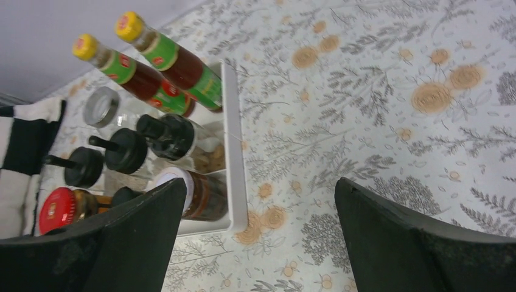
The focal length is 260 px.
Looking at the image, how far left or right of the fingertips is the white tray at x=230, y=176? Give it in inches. 1.6 inches left.
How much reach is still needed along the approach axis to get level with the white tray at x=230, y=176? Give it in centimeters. 11.5 centimeters.
